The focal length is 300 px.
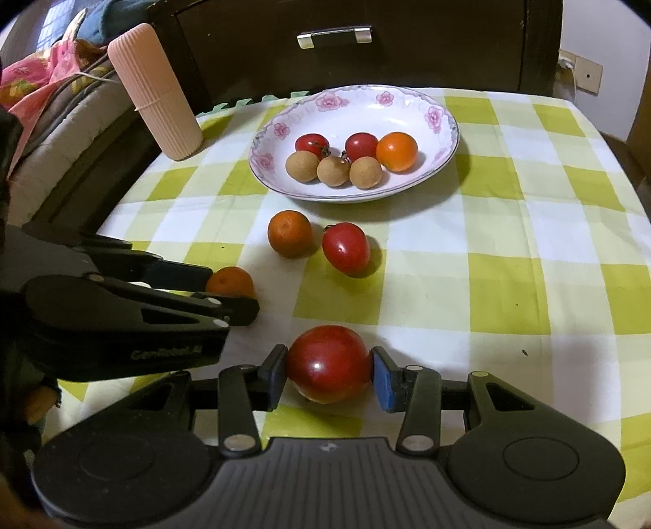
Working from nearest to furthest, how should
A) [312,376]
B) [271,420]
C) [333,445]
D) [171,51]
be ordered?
[333,445], [312,376], [271,420], [171,51]

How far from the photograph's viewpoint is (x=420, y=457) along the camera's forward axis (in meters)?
0.055

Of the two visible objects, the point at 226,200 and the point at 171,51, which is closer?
the point at 226,200

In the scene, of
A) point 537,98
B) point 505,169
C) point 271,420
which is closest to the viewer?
point 271,420

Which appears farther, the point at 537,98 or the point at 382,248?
the point at 537,98

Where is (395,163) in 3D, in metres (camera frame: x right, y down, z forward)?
(0.052, -0.092, 0.216)

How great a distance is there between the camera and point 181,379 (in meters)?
0.085

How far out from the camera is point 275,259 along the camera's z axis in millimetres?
219

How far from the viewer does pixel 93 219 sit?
29.5 centimetres

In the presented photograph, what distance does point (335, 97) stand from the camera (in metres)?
0.279

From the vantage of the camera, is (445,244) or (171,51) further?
(171,51)

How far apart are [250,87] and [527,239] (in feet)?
1.320

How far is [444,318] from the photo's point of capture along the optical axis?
170mm

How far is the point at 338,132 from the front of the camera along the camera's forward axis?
0.275 meters

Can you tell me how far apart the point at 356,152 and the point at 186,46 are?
1.127 ft

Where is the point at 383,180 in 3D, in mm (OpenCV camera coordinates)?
(44, -80, 227)

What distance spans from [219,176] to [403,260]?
0.690ft

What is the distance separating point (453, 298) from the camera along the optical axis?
0.575 feet

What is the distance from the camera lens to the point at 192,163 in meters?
0.319

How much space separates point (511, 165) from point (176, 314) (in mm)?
273

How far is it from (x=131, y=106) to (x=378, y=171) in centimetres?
38.5

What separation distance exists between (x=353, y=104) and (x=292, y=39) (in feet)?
0.454

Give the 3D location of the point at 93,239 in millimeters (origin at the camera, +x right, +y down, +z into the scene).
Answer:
(-139, -26, 140)
